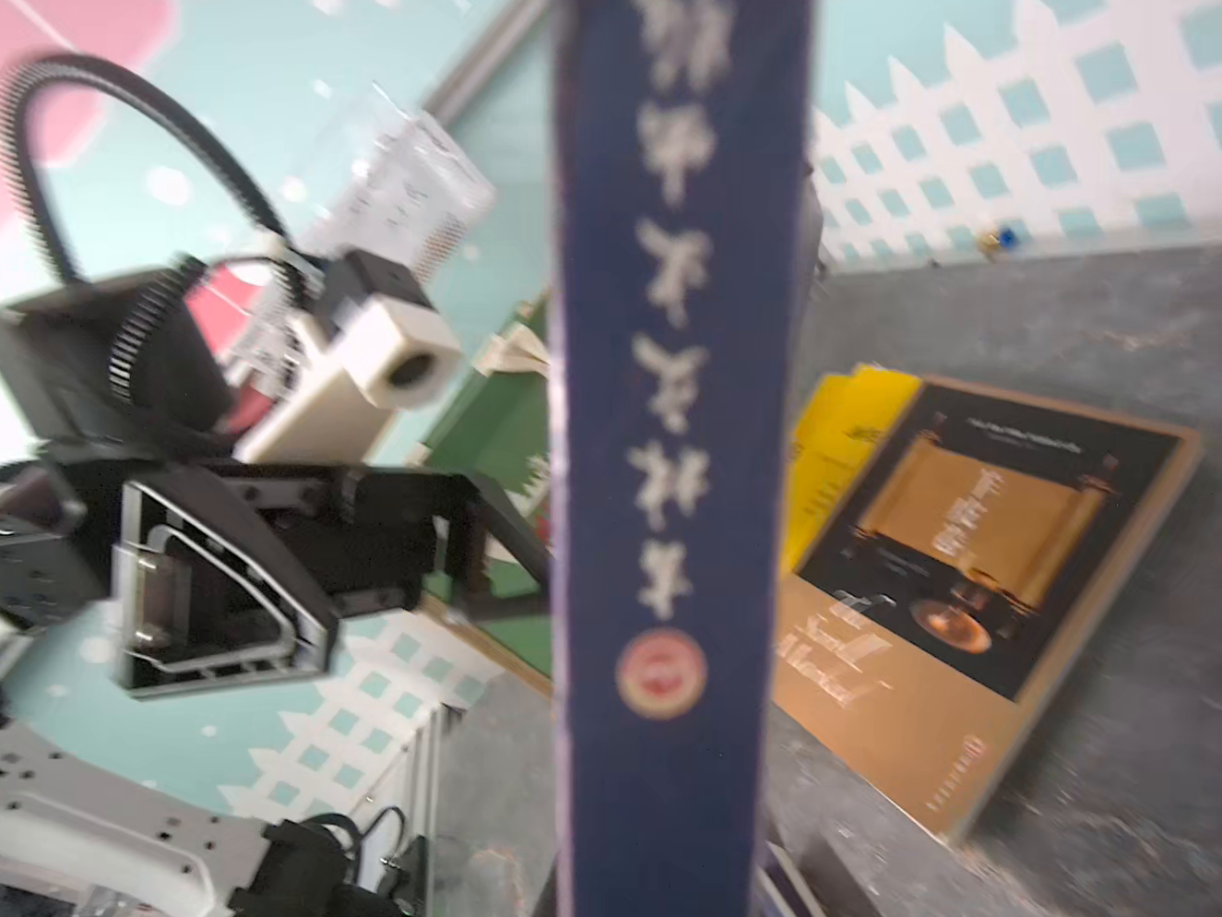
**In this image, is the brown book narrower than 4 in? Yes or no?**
No

